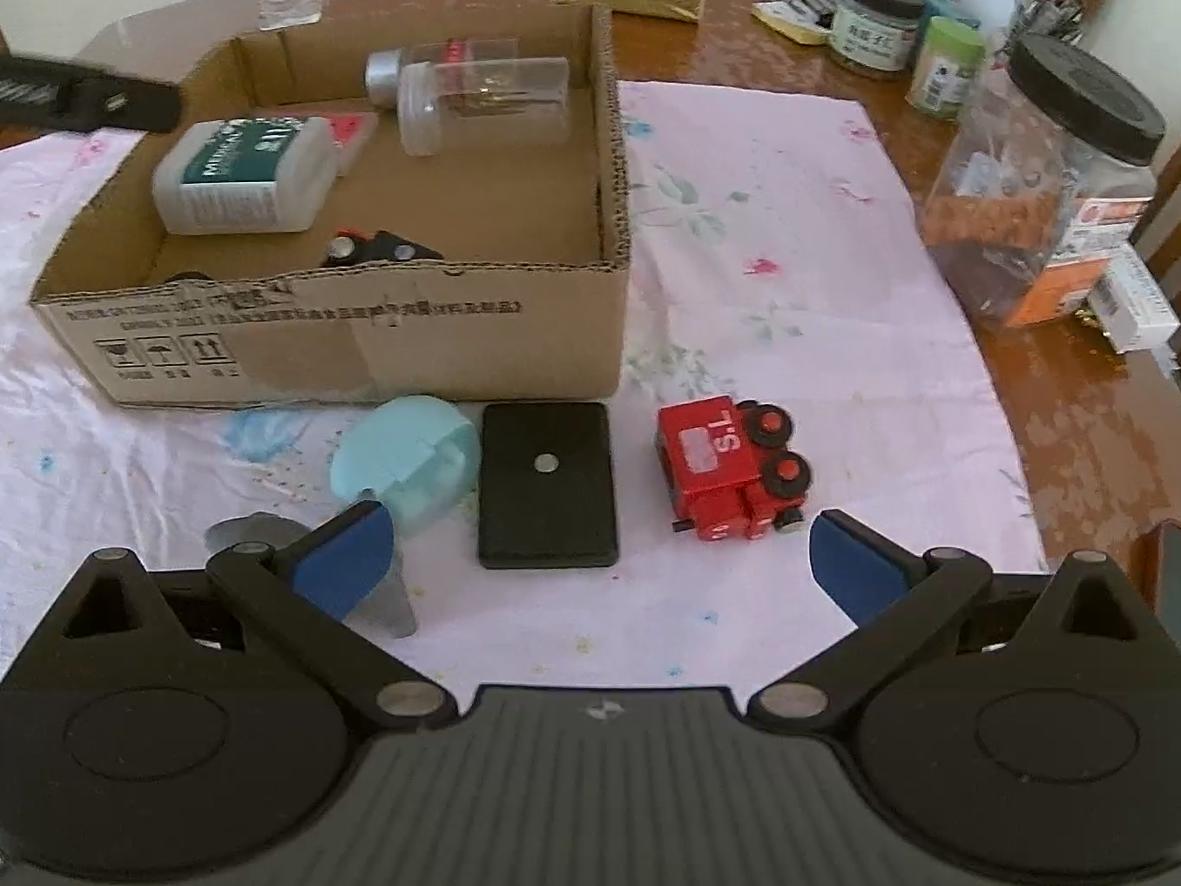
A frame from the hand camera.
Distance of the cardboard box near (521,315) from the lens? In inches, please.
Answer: Approximately 8.5 in.
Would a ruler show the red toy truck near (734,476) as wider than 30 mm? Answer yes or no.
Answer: Yes.
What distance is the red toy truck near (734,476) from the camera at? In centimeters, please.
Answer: Approximately 22.0 cm.
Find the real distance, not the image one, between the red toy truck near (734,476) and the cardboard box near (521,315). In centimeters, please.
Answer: Approximately 9.2 cm.
